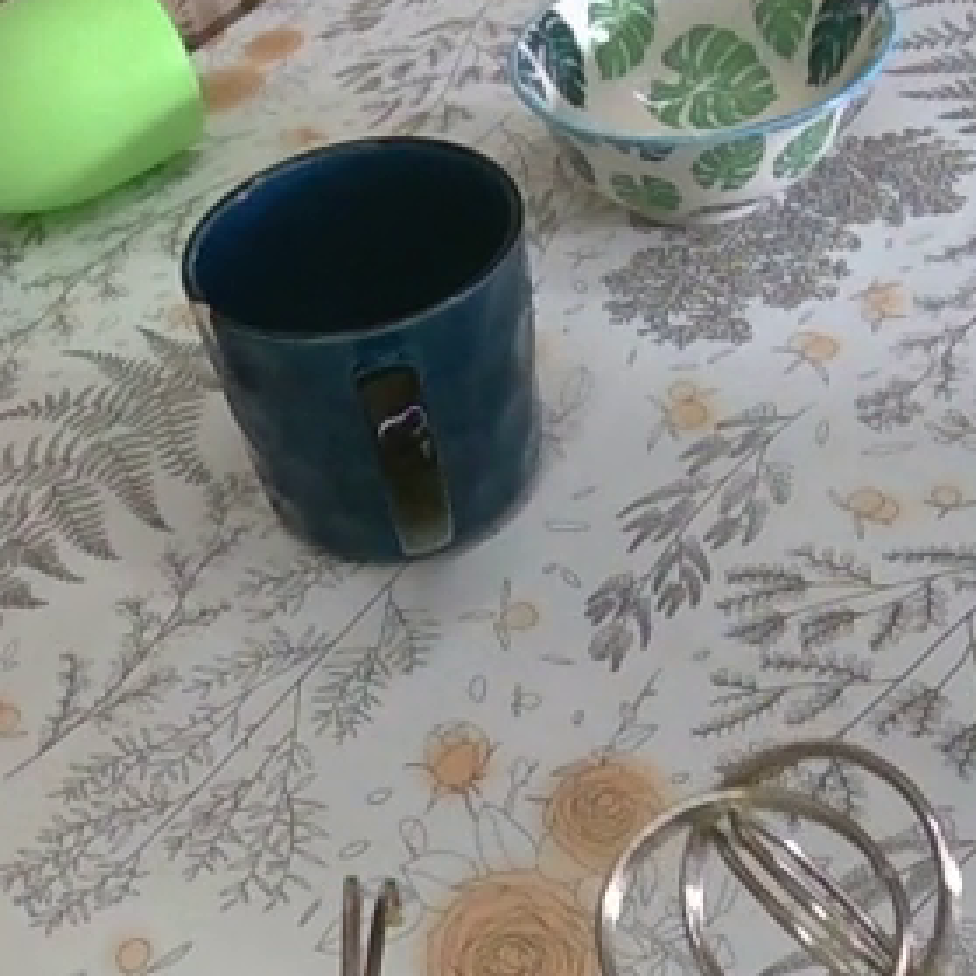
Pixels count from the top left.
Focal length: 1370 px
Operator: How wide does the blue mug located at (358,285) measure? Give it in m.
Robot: Approx. 0.082 metres.
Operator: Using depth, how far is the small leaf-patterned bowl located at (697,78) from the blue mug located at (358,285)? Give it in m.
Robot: Approx. 0.187 metres.
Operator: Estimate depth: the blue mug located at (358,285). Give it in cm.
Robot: Approx. 39.5 centimetres.
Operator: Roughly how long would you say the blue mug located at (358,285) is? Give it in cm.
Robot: Approx. 11.6 centimetres.
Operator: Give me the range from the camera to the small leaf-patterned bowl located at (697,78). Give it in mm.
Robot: Approx. 494 millimetres.
